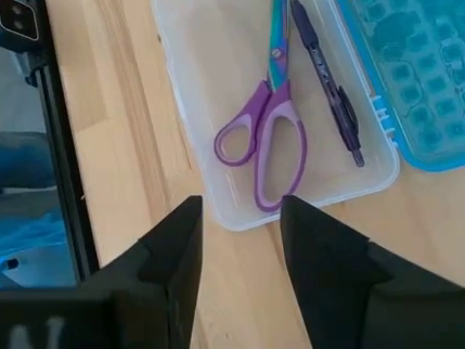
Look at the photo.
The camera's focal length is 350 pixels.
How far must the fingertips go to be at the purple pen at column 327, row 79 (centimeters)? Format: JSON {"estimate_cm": 18.6}
